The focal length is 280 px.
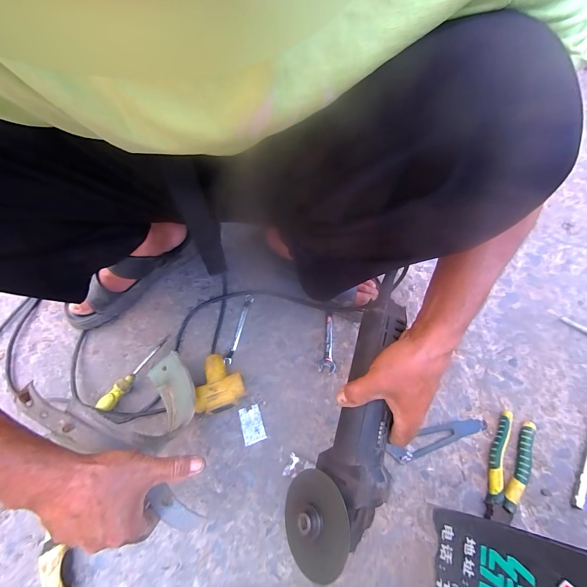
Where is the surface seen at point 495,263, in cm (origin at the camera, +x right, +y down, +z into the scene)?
(20.7, -3.1, 29.0)

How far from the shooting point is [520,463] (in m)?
0.428

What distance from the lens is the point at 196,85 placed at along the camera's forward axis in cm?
17.0

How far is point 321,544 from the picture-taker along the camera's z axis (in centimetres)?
27.3

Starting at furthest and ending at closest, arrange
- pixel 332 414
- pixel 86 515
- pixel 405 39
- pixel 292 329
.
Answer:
pixel 292 329, pixel 332 414, pixel 86 515, pixel 405 39

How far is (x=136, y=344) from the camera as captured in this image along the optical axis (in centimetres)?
51.2

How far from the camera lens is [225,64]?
0.160 meters

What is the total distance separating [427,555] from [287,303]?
16.70 inches

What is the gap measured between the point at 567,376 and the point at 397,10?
2.062 ft

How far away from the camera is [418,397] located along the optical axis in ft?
0.946

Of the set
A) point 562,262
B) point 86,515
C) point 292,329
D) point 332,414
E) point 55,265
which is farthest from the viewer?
point 562,262

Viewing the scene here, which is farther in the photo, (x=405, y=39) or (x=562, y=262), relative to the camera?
(x=562, y=262)

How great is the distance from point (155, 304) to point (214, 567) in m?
0.425

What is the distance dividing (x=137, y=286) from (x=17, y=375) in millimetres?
243

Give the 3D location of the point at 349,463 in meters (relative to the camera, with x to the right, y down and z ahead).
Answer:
(0.060, 0.181, 0.301)

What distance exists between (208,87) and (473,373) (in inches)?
21.94

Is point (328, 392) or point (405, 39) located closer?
point (405, 39)

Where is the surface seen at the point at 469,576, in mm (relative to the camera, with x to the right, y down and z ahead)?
(161, 258, 258)

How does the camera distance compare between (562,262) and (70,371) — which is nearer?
(70,371)

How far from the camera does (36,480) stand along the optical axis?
0.758 ft

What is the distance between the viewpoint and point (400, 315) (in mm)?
349

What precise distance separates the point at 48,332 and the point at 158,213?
1.109ft

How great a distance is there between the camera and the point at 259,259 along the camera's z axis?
0.545 meters
